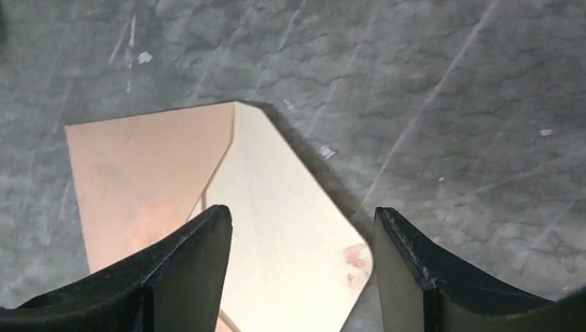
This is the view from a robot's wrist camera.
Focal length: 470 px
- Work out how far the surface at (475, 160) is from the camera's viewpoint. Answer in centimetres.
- It's 20.4 centimetres away.
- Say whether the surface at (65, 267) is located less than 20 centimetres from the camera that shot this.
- No.
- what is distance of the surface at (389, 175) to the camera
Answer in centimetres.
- I'd estimate 21.9 centimetres.
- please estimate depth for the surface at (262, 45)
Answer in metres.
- Looks like 0.231 metres.
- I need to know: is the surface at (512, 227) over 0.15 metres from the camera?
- Yes.
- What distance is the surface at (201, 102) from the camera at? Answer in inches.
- It's roughly 9.8 inches from the lens.
